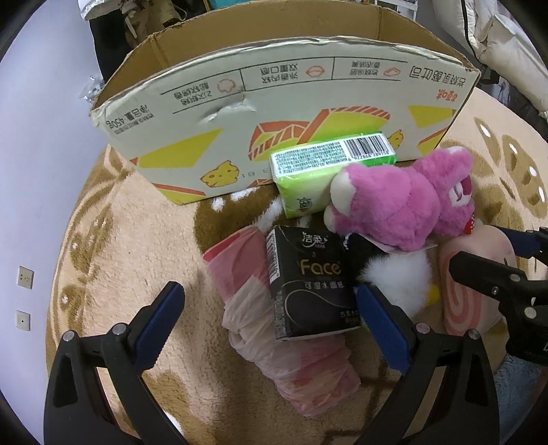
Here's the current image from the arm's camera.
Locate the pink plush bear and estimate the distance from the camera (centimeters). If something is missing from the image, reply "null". (404, 202), 8.5 centimeters
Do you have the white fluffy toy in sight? Yep.
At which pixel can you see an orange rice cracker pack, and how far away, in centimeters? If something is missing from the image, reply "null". null
